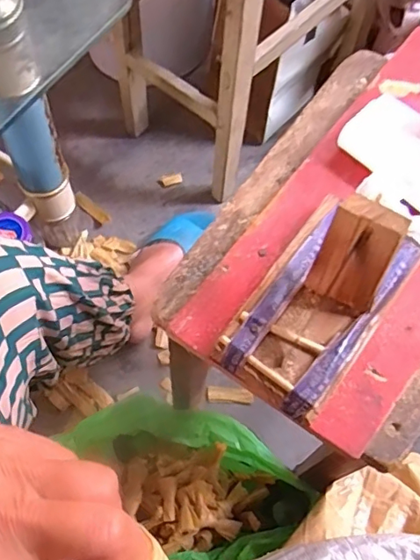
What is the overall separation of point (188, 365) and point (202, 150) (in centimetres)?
60.3

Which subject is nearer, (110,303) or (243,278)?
(243,278)

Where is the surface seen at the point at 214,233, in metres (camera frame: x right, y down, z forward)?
(0.001, -0.033, 0.449)

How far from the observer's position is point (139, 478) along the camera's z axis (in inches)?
21.97

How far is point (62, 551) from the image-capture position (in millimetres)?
163

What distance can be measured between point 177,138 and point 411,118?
67.5 cm

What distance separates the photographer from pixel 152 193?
0.99m

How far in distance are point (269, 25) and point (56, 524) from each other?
80.2cm

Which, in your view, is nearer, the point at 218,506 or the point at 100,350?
the point at 218,506

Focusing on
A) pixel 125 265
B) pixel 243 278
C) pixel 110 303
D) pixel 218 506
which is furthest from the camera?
pixel 125 265

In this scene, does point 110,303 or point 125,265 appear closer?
point 110,303

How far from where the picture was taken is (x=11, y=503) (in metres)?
0.17

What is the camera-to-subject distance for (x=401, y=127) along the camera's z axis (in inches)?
18.27

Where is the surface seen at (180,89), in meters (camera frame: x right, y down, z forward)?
(-0.053, -0.276, 0.879)

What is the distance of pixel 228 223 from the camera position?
0.46m

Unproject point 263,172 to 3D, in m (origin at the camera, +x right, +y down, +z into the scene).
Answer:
(0.042, -0.084, 0.481)

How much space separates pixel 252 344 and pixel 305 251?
3.39 inches

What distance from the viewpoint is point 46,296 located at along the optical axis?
20.30 inches

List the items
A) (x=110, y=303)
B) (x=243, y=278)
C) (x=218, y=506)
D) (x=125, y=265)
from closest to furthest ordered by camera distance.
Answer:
(x=243, y=278) < (x=218, y=506) < (x=110, y=303) < (x=125, y=265)

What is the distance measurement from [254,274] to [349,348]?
9.5 cm

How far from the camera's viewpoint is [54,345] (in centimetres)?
56.6

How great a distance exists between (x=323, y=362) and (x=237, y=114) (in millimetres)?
546

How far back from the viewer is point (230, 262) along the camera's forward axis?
42.3 centimetres
